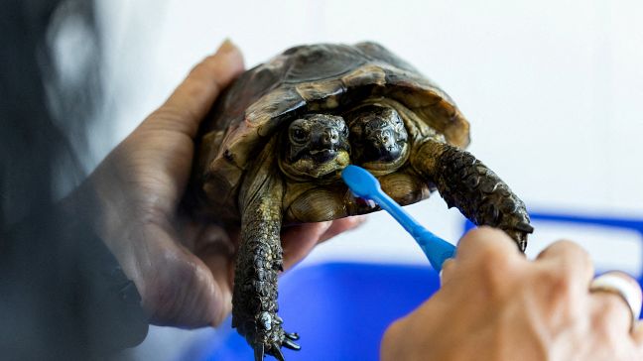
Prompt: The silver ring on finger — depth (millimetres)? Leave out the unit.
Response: 355

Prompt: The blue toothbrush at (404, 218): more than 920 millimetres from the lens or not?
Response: No

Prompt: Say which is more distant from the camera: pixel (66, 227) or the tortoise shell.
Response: tortoise shell

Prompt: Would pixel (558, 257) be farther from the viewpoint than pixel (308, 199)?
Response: No

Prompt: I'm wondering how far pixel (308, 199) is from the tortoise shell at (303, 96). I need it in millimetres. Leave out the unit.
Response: 57

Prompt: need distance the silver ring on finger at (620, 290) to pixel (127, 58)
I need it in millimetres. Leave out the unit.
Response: 198

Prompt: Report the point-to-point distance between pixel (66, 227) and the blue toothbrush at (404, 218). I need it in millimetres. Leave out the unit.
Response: 176

